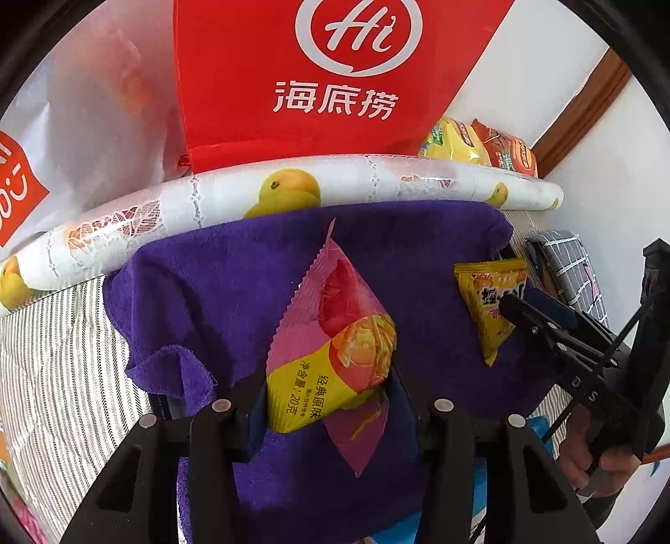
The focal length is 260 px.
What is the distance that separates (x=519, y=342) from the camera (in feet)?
0.682

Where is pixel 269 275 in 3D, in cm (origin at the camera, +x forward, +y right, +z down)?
(17.3, -4.2, -1.1)

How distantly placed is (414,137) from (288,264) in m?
0.171

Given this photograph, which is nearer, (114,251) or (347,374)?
(347,374)

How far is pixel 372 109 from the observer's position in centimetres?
16.5

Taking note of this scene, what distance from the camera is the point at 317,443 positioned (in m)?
0.140

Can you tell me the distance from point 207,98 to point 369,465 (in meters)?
0.265

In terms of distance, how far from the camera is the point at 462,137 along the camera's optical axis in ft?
0.869

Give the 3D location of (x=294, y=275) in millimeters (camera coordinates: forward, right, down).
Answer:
(180, -25, -11)

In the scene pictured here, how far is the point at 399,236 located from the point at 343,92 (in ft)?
0.414

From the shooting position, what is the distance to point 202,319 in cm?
15.1

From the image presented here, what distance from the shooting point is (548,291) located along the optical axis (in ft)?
0.863

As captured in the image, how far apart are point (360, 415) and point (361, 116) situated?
0.207 meters

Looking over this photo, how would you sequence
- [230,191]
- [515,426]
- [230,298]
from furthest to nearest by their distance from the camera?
[230,298] > [230,191] > [515,426]

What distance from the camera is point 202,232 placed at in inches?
5.69

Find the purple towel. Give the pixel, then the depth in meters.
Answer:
(218, 284), 0.159 meters

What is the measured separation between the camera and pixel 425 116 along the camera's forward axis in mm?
181

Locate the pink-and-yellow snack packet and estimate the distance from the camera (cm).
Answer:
(336, 347), 9.0 cm

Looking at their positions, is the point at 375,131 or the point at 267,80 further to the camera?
the point at 375,131
